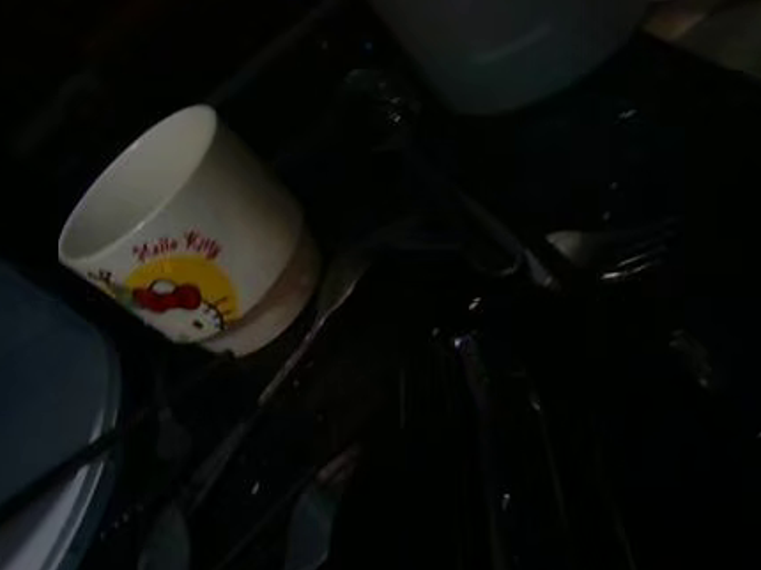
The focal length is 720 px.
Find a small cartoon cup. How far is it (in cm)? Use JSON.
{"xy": [177, 236], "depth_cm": 27.1}
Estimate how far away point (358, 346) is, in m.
0.282
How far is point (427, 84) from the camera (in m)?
0.347
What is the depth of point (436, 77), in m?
0.331
